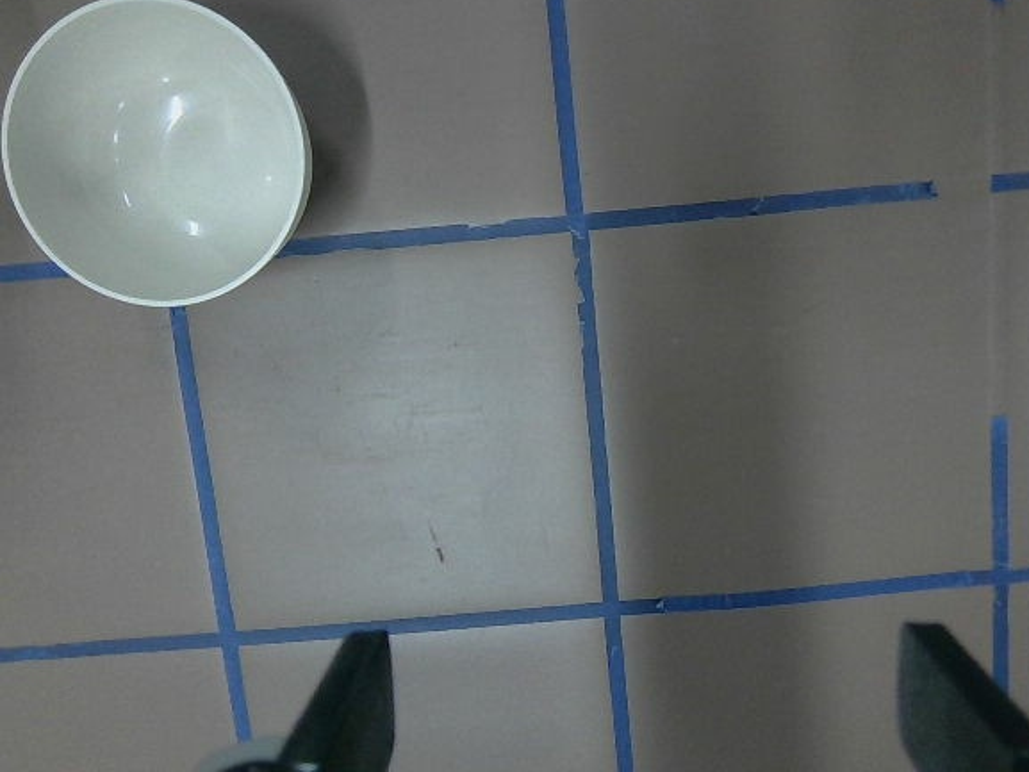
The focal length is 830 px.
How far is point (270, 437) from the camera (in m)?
0.50
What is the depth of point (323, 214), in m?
0.48
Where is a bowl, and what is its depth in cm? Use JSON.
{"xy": [156, 139], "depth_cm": 47.1}
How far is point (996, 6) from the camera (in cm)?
45.7
